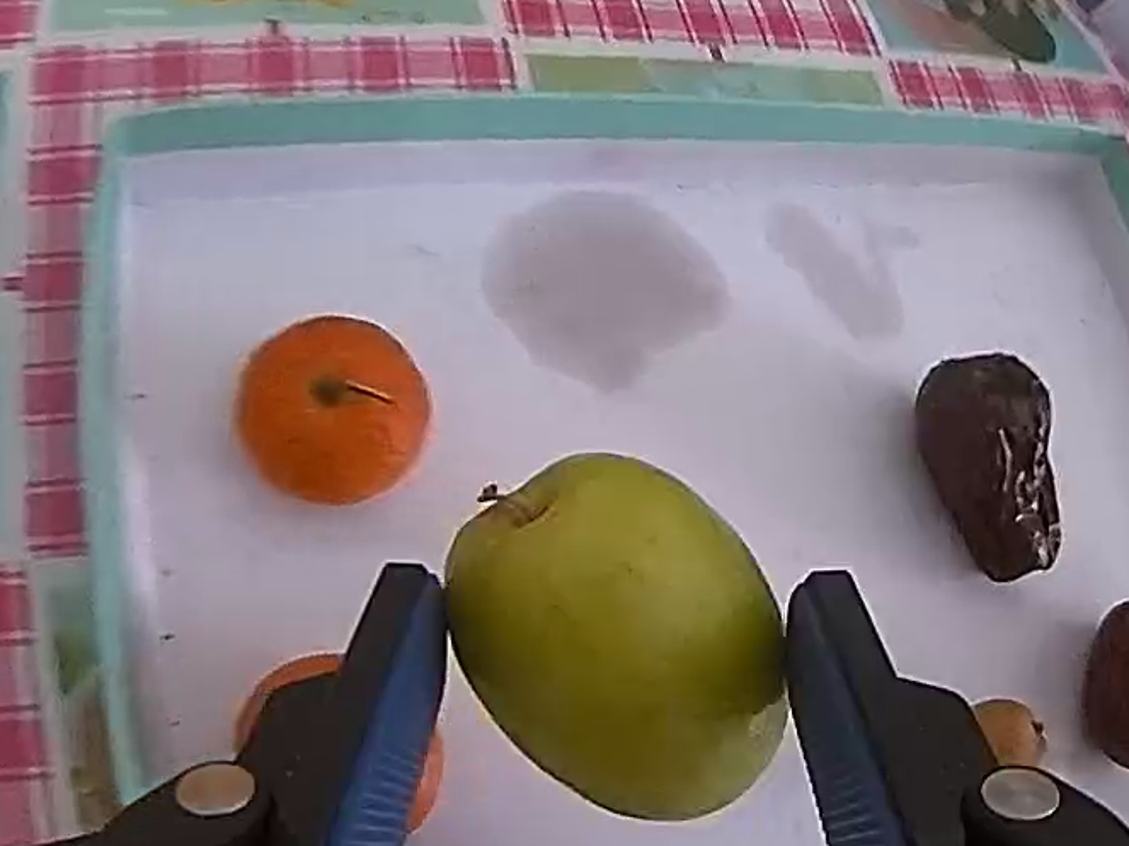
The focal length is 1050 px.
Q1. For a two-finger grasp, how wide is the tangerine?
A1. Roughly 3.8 cm

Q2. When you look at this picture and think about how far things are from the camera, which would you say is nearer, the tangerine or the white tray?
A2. The tangerine

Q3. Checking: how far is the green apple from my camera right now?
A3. Roughly 10.4 cm

